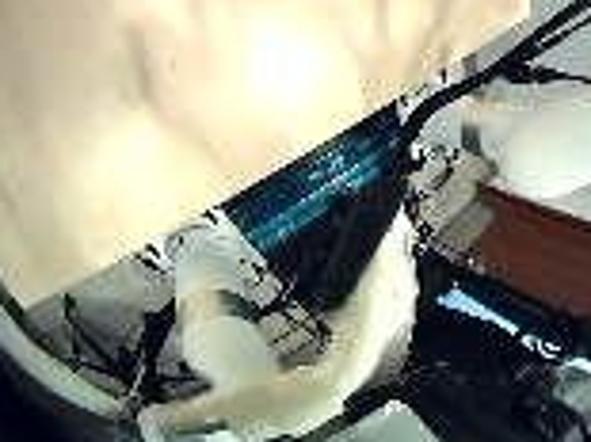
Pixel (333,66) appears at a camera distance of 0.349 metres.
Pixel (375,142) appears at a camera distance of 0.486 metres.
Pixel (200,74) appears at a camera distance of 0.316 metres.
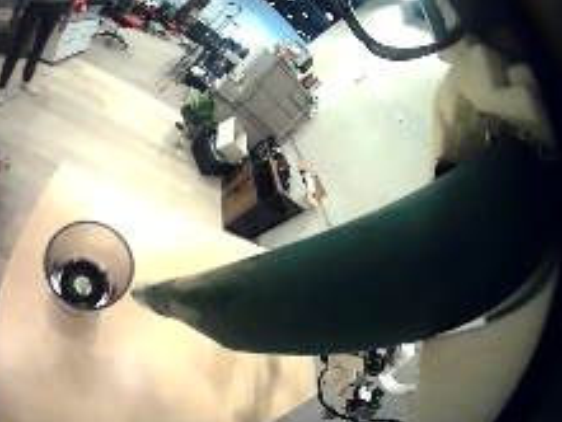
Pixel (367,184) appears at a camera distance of 1.593 metres.
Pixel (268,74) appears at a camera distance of 1.717 metres.
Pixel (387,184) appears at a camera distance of 1.490 metres.
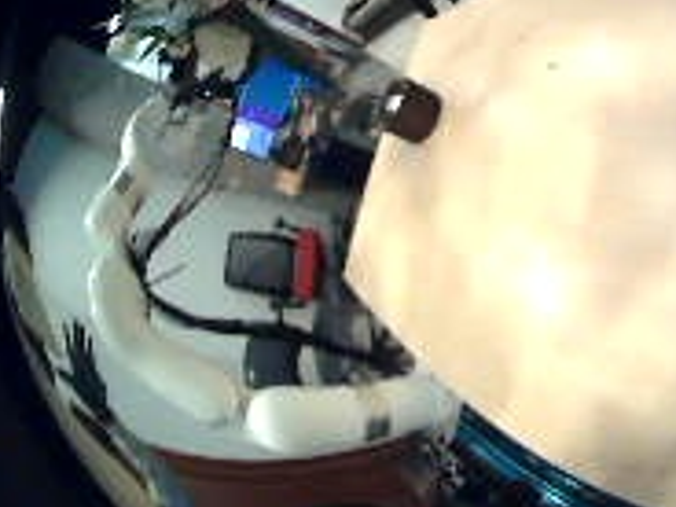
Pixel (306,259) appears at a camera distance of 2.042 metres.
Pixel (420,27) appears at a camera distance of 1.990 metres.
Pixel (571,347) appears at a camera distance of 0.217 metres.
